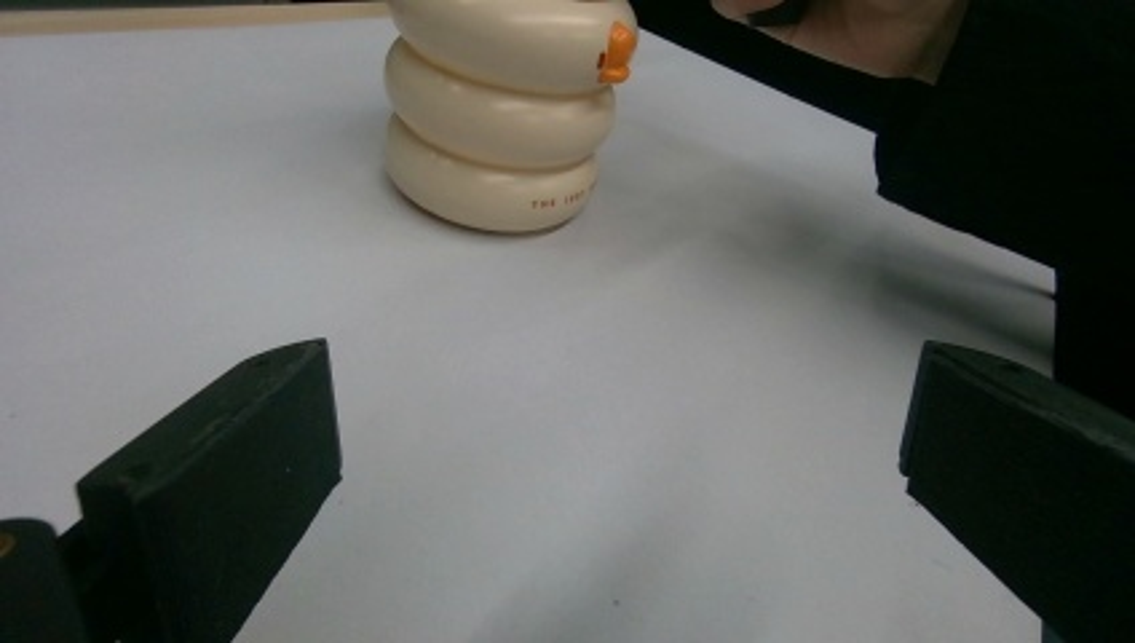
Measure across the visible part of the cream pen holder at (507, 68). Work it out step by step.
Physical span ≈ 9.2 cm
Edges: (392, 116), (611, 116)
Span in the image = 611 - 392 = 219 px
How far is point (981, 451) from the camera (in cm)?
7.0
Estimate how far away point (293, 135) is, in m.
0.290
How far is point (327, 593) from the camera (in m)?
0.140
